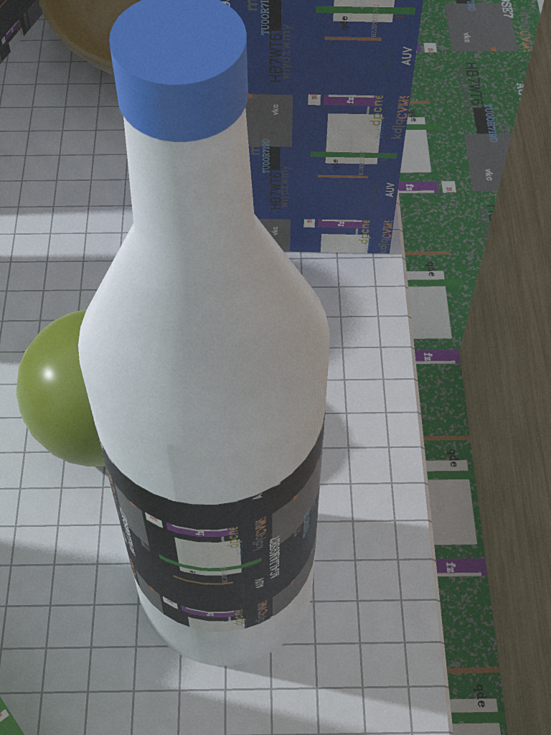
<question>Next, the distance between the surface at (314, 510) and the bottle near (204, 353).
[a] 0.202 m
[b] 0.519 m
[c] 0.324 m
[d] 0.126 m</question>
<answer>d</answer>
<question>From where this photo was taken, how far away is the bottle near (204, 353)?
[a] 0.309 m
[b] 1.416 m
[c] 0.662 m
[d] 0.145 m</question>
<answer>a</answer>
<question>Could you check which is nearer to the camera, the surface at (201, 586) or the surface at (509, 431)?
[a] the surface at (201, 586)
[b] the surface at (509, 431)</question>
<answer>a</answer>
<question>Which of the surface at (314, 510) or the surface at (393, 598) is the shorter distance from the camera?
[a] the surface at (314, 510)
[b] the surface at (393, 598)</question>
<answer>a</answer>
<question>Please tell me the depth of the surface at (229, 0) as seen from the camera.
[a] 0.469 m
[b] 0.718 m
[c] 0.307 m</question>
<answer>a</answer>
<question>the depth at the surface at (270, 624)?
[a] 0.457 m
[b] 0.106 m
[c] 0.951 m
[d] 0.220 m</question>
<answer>a</answer>
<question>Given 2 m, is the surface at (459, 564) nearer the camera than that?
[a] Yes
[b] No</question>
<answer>a</answer>
